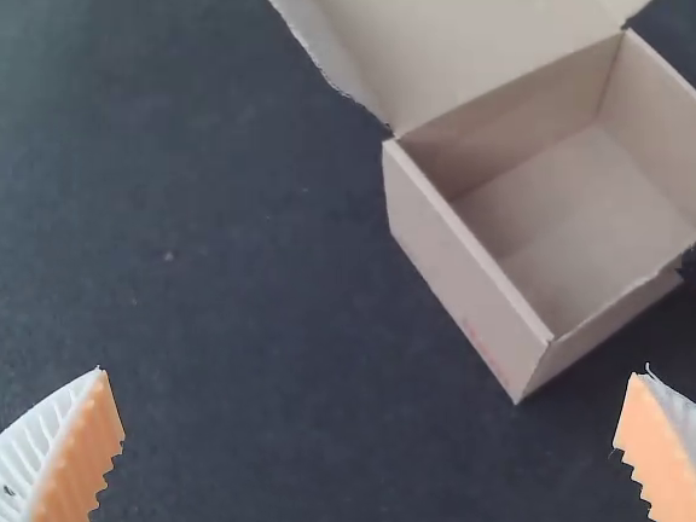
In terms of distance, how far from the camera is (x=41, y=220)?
42.6 centimetres

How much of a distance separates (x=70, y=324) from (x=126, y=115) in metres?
0.168

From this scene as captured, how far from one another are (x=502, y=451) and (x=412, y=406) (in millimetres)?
54

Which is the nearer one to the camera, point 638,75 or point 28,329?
point 638,75

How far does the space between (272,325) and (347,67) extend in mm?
155

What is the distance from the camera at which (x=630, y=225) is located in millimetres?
381

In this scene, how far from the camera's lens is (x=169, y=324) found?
14.97 inches

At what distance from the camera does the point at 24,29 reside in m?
0.541

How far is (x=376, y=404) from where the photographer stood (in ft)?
1.144

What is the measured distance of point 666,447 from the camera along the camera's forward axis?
0.332 feet

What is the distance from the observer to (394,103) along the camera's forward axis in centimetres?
31.5

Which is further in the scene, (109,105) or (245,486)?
(109,105)

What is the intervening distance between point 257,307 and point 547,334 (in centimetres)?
17.8

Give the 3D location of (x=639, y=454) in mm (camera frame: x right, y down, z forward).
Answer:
(56, 37, 113)

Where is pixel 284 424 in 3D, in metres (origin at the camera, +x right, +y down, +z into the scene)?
(-0.034, 0.087, 0.347)

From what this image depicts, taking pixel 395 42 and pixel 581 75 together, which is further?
pixel 581 75

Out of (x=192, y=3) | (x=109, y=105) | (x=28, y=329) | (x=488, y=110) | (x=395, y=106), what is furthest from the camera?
(x=192, y=3)

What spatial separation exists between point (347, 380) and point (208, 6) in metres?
0.343

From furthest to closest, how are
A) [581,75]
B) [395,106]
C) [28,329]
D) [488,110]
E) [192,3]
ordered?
[192,3] > [28,329] > [581,75] > [488,110] > [395,106]

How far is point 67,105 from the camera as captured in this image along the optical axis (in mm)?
478

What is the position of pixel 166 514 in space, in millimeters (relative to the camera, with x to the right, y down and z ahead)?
(-100, 137, 328)

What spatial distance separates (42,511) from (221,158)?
36.4cm

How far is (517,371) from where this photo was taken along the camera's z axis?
1.025 feet
